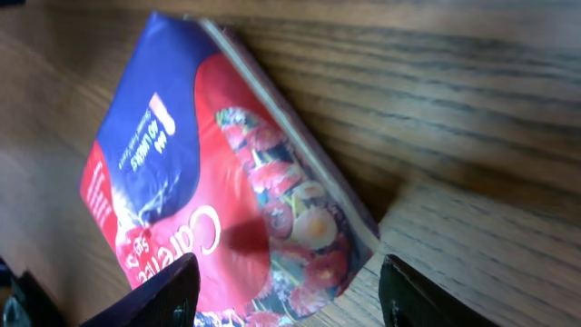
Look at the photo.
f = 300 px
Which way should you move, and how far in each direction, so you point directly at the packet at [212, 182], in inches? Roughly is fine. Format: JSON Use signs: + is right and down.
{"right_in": -1, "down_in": -1}

